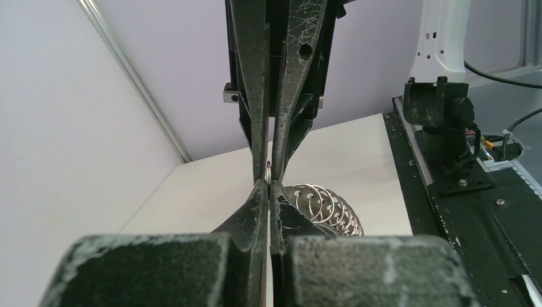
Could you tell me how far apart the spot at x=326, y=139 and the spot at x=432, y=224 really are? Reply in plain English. The segment joining the spot at x=326, y=139 and the spot at x=432, y=224 has a length of 36.4 cm.
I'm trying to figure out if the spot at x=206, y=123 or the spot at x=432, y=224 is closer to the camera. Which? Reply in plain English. Measured from the camera, the closer of the spot at x=206, y=123 and the spot at x=432, y=224 is the spot at x=432, y=224.
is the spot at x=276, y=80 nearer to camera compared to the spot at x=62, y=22 Yes
